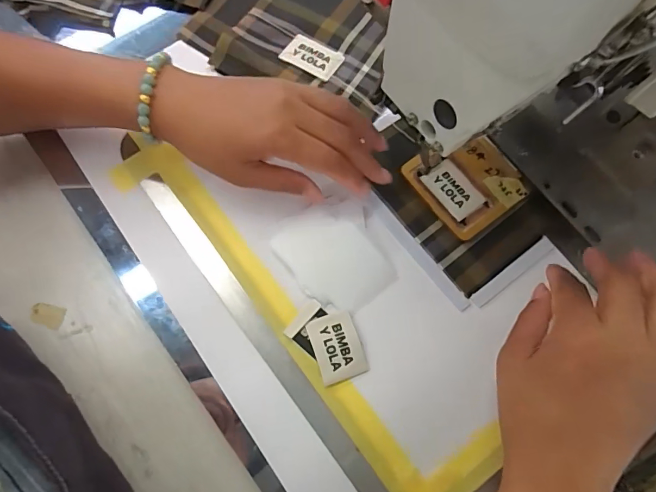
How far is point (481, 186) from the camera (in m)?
0.332
